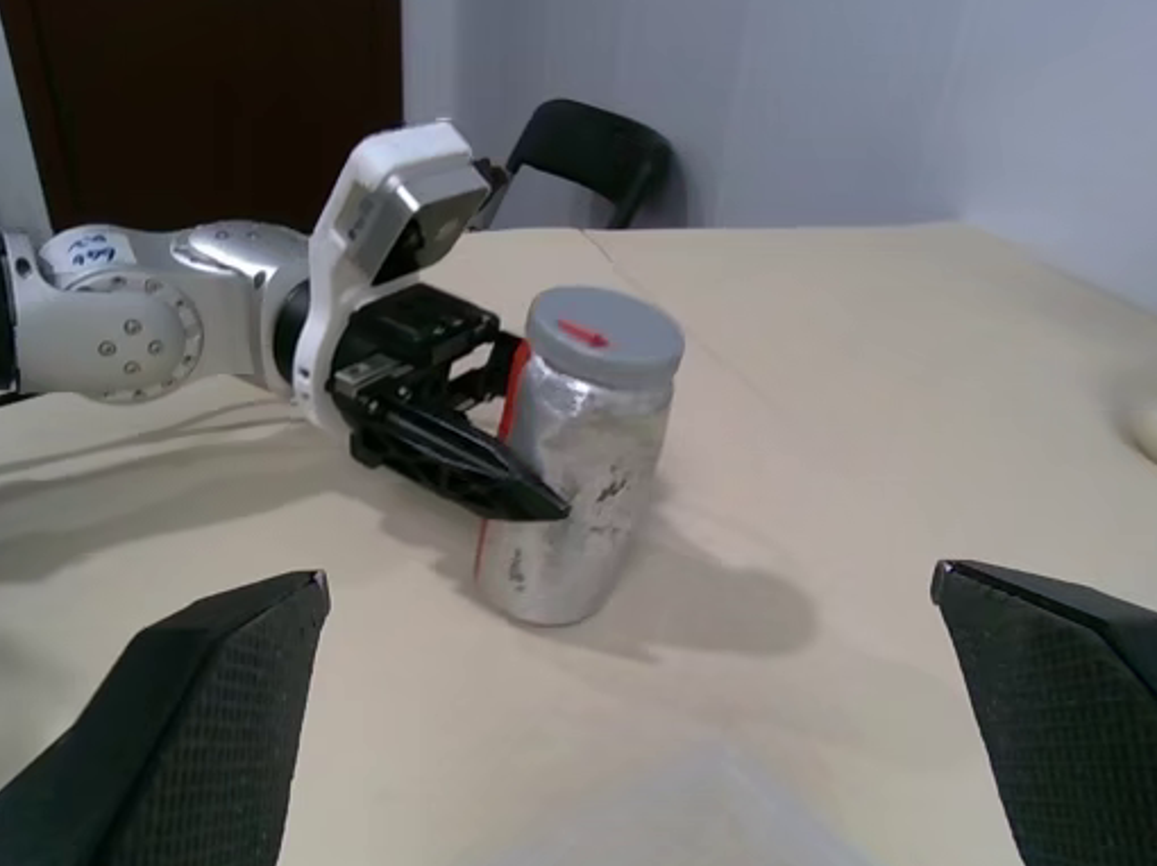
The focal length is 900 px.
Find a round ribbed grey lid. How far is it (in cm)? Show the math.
Position in the image: (604, 336)
Edges: (532, 312), (678, 361)
Size in pixels = √((678 − 532)² + (361 − 312)²) = 154 px
Physical size ≈ 5.0 cm
Distance = focal length × physical size ÷ size in pixels = 900 × 5.0 ÷ 154 = 29.2 cm
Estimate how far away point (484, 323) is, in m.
0.344
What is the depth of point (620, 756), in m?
0.291
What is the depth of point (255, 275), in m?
0.340
